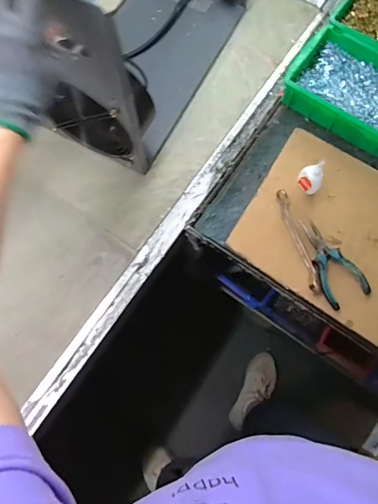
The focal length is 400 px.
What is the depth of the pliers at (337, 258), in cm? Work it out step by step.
Opposite edges: (304, 223), (369, 294)
True size across the view ≈ 16.4 cm
Apparent size = sqrt((369 - 304)^2 + (294 - 223)^2) = 96 px
Depth = focal length * true size / apparent size = 400 * 16.4 / 96 = 68.3 cm
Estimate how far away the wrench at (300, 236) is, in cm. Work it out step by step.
Opposite edges: (279, 189), (319, 293)
True size across the view ≈ 19.4 cm
Apparent size = sqrt((319 - 279)^2 + (293 - 189)^2) = 111 px
Depth = focal length * true size / apparent size = 400 * 19.4 / 111 = 69.9 cm
